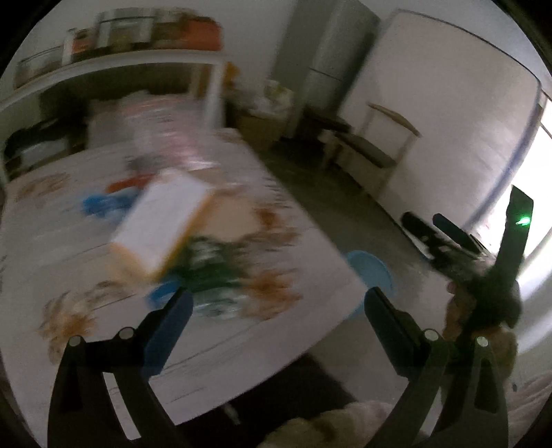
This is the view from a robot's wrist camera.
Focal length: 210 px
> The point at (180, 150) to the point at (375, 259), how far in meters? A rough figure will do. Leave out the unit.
0.78
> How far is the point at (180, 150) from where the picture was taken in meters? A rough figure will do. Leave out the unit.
0.26
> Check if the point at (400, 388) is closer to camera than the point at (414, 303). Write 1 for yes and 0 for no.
1
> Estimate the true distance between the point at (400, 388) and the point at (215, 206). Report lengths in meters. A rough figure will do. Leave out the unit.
0.96
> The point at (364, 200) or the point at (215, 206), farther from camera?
point at (364, 200)
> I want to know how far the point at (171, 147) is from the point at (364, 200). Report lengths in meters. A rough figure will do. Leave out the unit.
1.48
